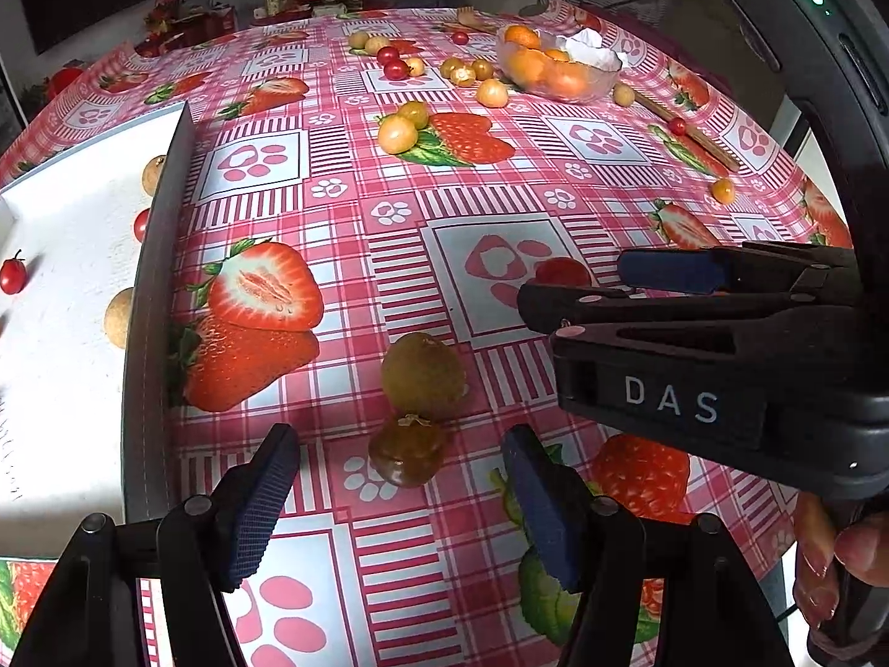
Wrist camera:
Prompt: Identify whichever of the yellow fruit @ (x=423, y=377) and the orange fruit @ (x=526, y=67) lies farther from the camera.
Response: The orange fruit.

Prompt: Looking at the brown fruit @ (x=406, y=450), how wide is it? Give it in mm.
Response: 22 mm.

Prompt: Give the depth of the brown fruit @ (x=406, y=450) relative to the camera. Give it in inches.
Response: 4.1 in.

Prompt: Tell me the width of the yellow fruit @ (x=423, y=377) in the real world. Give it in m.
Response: 0.027 m.

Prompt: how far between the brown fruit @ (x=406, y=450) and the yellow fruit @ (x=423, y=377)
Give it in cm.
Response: 2.2 cm.

